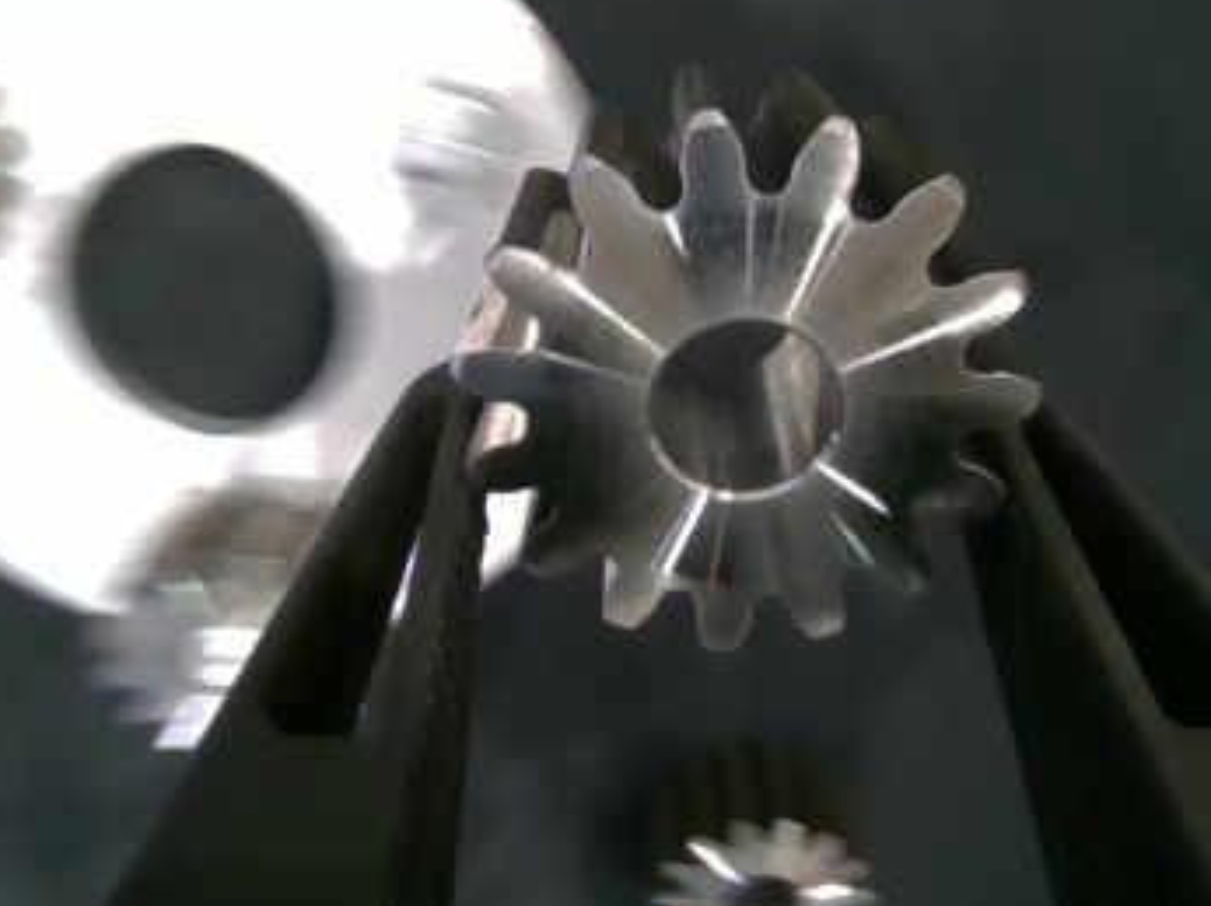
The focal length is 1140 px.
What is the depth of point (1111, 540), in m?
0.09
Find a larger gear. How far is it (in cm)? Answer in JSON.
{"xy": [754, 400], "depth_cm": 10.2}
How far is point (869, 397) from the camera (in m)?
0.10
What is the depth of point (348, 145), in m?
0.18
